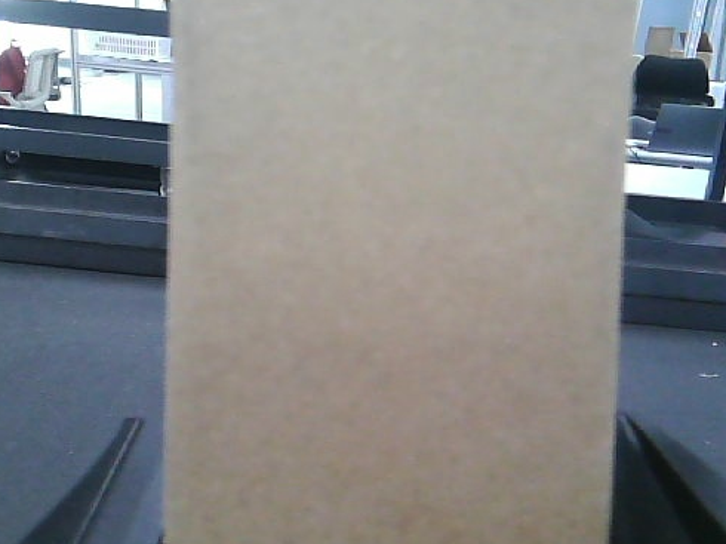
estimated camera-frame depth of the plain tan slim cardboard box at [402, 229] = 9 cm.
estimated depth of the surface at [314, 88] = 8 cm.
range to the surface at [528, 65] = 8 cm.
